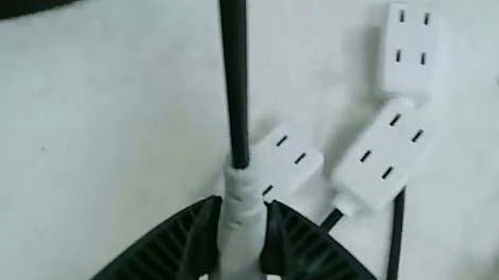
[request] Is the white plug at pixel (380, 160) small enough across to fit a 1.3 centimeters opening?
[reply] No.
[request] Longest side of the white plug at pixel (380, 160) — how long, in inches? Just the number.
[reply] 2.4
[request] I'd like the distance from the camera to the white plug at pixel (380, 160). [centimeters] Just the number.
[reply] 22.5
